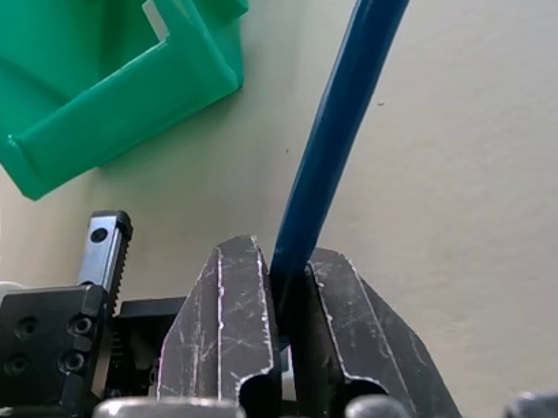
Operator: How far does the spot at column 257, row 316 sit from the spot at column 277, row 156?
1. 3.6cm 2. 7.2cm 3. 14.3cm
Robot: 3
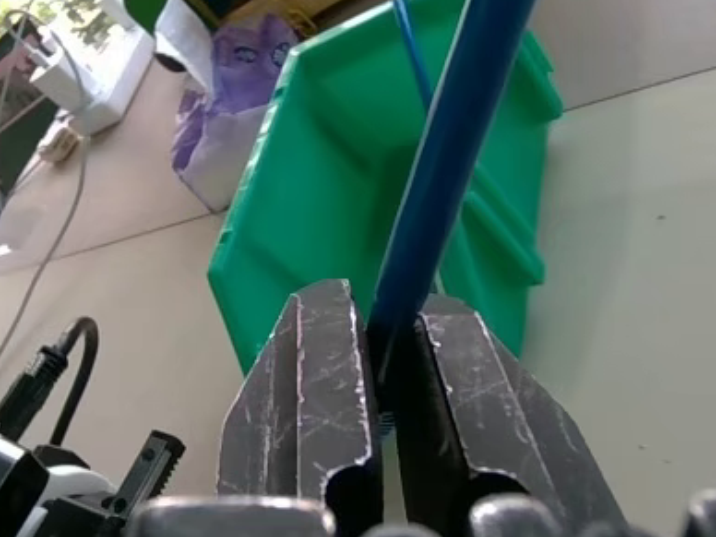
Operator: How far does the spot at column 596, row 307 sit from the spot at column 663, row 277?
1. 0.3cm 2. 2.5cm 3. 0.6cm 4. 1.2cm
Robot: 2
